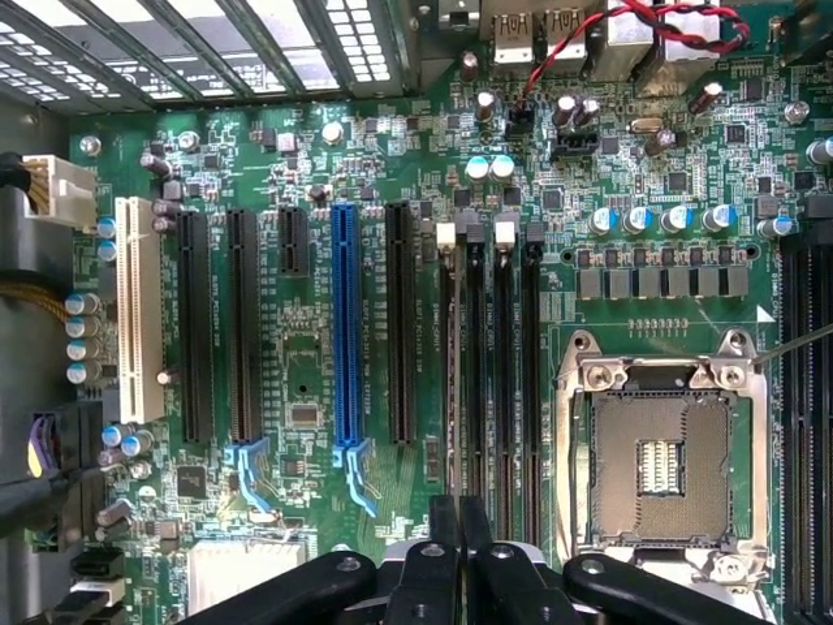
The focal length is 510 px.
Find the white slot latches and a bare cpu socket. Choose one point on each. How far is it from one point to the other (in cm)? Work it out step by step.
White slot latches: pixel (448, 233), depth ≈ 17.9 cm
Bare cpu socket: pixel (661, 456), depth ≈ 19.0 cm
Offset in the image plane ≈ 11.4 cm
Depth offset = 19.0 - 17.9 = 1.1 cm
Straight-line distance = √(offset in the image plane² + depth offset²) = √(11.4² + 1.1²) = 11.5 cm
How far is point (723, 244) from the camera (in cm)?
18.8
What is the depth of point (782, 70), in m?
0.18
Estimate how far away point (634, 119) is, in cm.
19.0
